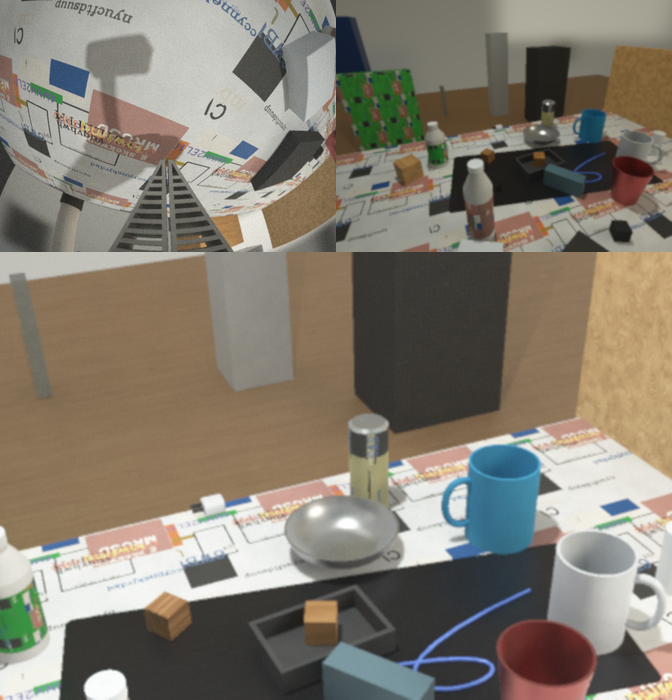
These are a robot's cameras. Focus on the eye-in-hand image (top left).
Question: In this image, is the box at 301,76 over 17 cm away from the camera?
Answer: no

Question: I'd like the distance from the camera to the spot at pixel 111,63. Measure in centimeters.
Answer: approx. 9.3 cm

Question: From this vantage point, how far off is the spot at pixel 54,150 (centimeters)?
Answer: approx. 15.8 cm

